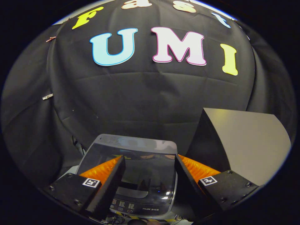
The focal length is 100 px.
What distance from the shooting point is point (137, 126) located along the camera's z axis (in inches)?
30.77

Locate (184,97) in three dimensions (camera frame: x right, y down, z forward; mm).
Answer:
(230, -119, 658)

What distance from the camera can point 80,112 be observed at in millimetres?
721

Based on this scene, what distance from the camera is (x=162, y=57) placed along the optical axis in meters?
0.533

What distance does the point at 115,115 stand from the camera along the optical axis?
2.412ft

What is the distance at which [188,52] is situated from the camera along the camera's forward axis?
509mm

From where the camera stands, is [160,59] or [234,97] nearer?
[160,59]

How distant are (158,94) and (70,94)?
0.712 metres

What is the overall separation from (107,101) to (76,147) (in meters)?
0.826

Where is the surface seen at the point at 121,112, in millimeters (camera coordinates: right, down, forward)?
(-205, 0, 724)

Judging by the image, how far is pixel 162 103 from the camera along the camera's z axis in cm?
68.5

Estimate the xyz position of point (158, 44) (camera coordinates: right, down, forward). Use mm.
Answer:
(50, -480, 489)

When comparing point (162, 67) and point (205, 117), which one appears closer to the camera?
point (205, 117)

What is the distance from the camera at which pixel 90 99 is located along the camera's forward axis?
0.667 metres

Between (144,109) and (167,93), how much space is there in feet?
0.665

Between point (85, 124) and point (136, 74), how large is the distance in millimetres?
662

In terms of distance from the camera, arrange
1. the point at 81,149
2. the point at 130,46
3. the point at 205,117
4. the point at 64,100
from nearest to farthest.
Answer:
the point at 205,117, the point at 130,46, the point at 64,100, the point at 81,149

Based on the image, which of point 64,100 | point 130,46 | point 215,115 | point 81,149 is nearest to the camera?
point 215,115

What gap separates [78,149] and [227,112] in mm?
1374

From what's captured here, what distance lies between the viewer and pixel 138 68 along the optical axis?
0.573 m

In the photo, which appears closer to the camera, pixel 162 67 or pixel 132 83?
pixel 162 67

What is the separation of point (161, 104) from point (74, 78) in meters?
0.695

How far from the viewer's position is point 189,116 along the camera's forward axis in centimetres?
73.0
